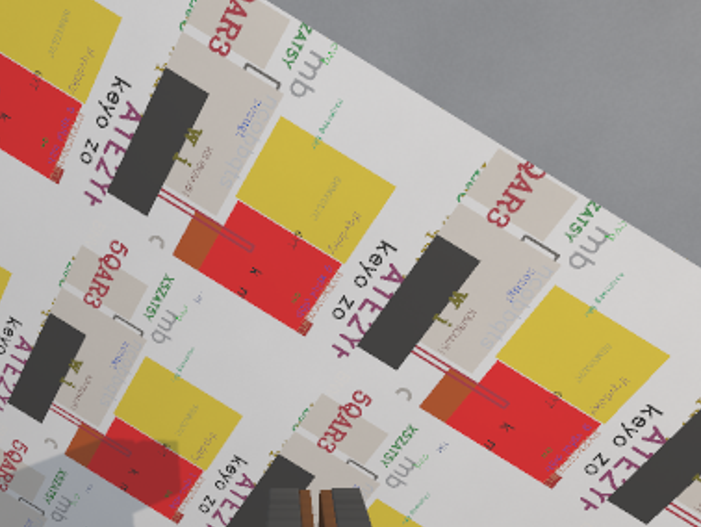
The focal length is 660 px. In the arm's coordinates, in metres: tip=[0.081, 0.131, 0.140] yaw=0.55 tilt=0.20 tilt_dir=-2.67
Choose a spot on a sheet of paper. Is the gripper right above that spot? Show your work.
Sheet of paper: pixel (175, 281)
Spot straight below the gripper: (335, 406)
Offset right in the image ≈ -0.043 m
Offset up in the image ≈ 0.032 m
Image right, in the arm's axes = (cos(yaw), sin(yaw)) = (cos(0.55), sin(0.55)) = (0.853, 0.523)
Image up, in the arm's axes = (-sin(yaw), cos(yaw)) = (-0.523, 0.853)
Move = offset right · image right + offset up · image up = -0.043 · (0.853, 0.523) + 0.032 · (-0.523, 0.853) = (-0.053, 0.005) m
New position = tip + move = (0.081, 0.131) + (-0.053, 0.005) = (0.028, 0.136) m
Length of the move = √((-0.053)² + 0.005²) = 0.053 m
Lined up (within 0.02 m)? 0.053 ≥ 0.02, so no
